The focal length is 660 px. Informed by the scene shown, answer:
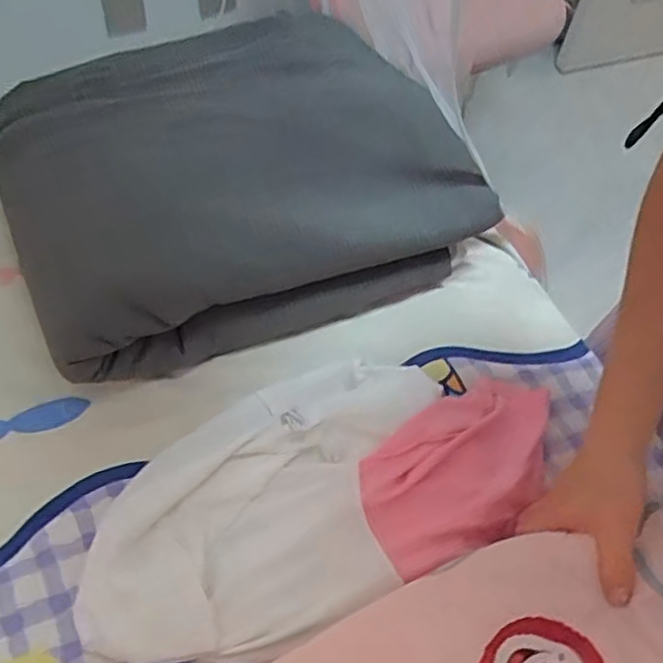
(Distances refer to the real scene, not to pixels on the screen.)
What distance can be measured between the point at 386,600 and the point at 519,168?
1.734 metres

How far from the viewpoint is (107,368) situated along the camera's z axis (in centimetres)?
59.4

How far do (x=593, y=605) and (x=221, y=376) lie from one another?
0.381m

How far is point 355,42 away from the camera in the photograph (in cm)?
81.3

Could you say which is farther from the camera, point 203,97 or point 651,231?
point 203,97

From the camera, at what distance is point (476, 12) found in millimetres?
1250

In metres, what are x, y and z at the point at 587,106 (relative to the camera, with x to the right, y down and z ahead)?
(0.749, -0.657, 2.003)

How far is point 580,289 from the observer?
5.032 ft

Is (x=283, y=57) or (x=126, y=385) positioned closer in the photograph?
(x=126, y=385)

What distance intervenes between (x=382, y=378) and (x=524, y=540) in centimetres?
19.7

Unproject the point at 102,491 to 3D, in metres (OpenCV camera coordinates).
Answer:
(-0.203, 0.142, 0.574)

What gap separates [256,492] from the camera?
0.554 m

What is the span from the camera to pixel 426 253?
669 mm

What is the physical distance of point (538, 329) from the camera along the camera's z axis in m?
0.774

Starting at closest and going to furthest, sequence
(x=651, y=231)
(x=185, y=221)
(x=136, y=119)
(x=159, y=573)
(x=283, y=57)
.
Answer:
(x=651, y=231), (x=159, y=573), (x=185, y=221), (x=136, y=119), (x=283, y=57)

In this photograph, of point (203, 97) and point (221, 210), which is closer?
point (221, 210)

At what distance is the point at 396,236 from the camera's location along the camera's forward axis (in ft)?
2.137

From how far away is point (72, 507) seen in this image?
1.848 feet

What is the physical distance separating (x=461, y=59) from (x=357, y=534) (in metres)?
1.021

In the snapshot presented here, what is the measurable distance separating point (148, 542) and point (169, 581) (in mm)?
35

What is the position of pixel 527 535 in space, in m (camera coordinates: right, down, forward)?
(0.150, 0.158, 0.508)

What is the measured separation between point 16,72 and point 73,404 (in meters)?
1.069

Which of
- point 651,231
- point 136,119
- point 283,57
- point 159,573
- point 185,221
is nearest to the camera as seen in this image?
point 651,231
